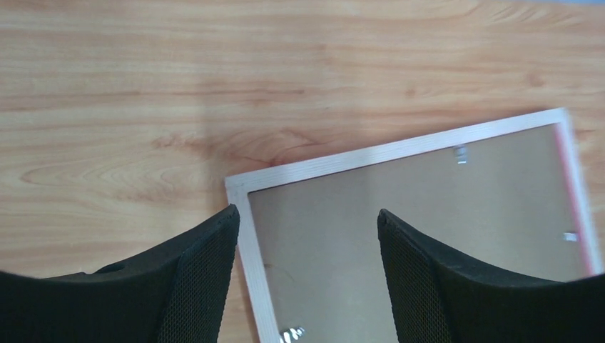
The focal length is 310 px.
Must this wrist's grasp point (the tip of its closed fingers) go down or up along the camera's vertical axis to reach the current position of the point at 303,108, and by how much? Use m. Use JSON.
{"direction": "up", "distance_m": 0.073}

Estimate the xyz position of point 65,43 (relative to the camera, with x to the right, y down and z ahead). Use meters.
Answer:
(-0.172, -0.092, 0.215)

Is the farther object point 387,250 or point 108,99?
point 108,99

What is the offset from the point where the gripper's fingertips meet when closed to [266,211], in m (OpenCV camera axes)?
(-0.032, 0.011, 0.093)

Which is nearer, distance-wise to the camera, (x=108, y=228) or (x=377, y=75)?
(x=108, y=228)

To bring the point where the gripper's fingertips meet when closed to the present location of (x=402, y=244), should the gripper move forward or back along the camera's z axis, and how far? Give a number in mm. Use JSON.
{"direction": "back", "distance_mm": 40}

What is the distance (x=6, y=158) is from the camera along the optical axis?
0.666 feet

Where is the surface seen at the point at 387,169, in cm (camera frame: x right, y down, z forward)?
(6.8, -0.4, 26.5)

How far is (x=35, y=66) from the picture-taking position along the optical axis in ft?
0.689

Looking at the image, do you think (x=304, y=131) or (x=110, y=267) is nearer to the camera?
(x=110, y=267)

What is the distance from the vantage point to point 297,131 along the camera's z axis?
9.94 inches

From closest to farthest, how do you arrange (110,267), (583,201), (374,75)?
(110,267) < (374,75) < (583,201)

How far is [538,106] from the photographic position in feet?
1.038

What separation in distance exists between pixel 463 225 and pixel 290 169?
0.163m

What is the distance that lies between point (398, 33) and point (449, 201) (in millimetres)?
159

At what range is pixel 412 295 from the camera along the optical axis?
99mm

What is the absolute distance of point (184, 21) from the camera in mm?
236

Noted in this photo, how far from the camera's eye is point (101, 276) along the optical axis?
0.224 ft

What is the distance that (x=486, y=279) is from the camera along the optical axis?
68 mm

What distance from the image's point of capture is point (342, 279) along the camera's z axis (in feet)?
0.828

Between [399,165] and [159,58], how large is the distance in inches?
8.24

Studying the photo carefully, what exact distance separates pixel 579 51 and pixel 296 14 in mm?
318

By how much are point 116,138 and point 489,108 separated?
1.082ft

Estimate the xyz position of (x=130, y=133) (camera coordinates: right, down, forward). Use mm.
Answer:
(-129, -30, 222)

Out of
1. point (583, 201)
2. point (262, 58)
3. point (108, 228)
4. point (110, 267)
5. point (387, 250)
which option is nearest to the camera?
point (110, 267)

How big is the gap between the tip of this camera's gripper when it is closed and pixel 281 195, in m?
0.099

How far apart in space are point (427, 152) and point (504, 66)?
0.136 meters
